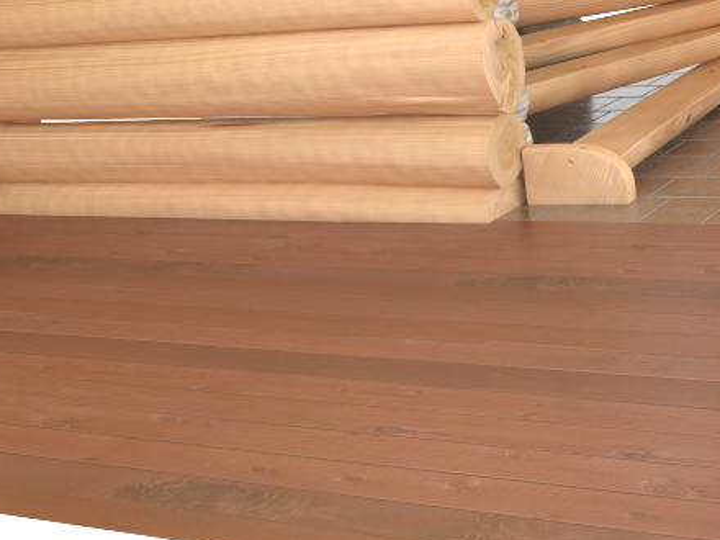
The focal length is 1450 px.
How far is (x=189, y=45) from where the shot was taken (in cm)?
734

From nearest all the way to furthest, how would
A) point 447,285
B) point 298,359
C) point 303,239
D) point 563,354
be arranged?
point 563,354 < point 298,359 < point 447,285 < point 303,239

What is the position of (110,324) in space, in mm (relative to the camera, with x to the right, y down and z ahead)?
(-965, 218, 5847)

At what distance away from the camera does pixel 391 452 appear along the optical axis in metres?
4.15

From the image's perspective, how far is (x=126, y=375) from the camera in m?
5.20

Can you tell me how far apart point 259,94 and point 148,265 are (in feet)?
3.37

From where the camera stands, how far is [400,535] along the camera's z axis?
362cm

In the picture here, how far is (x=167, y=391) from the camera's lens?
4966 millimetres

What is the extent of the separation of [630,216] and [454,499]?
283cm

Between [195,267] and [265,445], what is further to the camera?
[195,267]

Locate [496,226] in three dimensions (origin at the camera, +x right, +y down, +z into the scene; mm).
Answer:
(609, -194, 6477)

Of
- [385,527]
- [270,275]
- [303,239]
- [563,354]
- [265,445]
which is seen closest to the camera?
[385,527]

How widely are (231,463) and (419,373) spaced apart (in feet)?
2.57

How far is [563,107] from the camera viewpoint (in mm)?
9158

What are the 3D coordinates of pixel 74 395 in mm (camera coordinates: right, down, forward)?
(-959, 428, 5076)

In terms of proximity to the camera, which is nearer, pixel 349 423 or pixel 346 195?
pixel 349 423

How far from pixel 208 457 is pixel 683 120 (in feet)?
13.2

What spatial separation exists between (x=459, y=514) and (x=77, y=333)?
99.5 inches

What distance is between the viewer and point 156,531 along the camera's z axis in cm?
389

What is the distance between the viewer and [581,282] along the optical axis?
5.47 metres

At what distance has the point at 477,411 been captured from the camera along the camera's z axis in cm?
436

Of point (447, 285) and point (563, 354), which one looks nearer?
point (563, 354)

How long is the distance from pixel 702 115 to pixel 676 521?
4.83m
